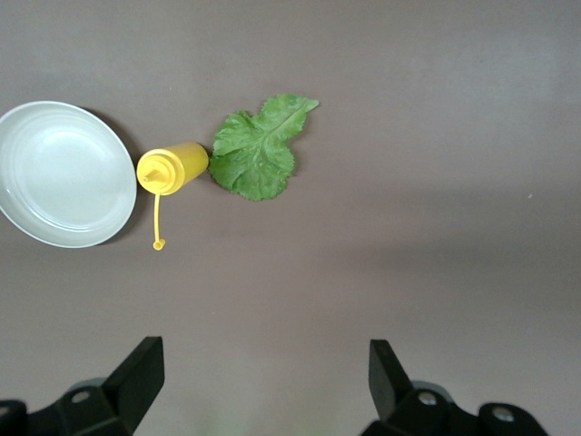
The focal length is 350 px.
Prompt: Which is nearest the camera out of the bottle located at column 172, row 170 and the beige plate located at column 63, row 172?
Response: The bottle.

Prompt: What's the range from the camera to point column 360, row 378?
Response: Roughly 59.5 cm from the viewpoint.

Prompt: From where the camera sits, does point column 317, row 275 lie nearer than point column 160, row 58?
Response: no

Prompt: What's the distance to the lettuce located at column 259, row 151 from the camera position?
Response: Maybe 47.5 cm.

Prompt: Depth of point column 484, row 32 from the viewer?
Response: The camera is 45.1 cm from point column 484, row 32.

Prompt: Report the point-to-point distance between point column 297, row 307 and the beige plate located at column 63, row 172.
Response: I get 39.2 cm.

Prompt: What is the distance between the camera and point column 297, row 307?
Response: The depth is 55.5 cm.

